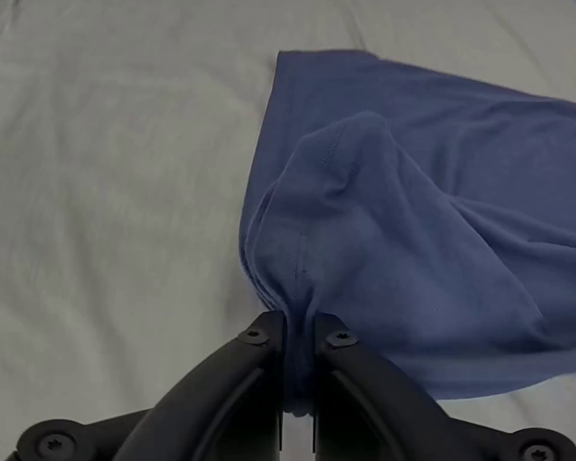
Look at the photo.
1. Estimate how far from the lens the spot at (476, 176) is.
213 millimetres.
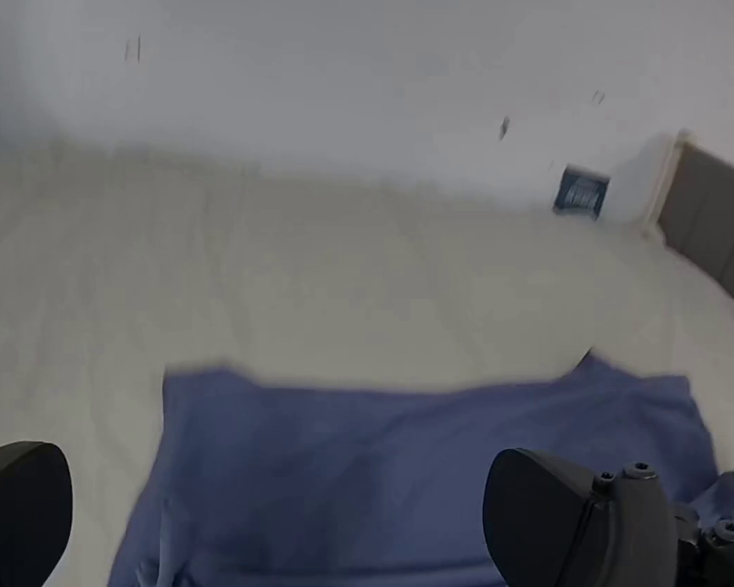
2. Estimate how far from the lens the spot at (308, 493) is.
280 millimetres.
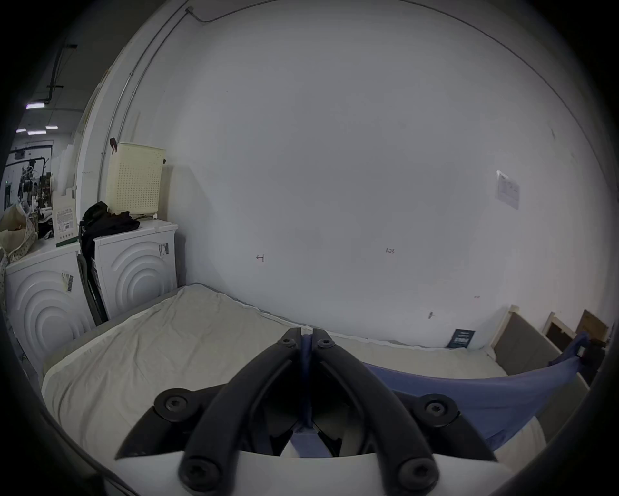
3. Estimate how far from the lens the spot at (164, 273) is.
917 millimetres.
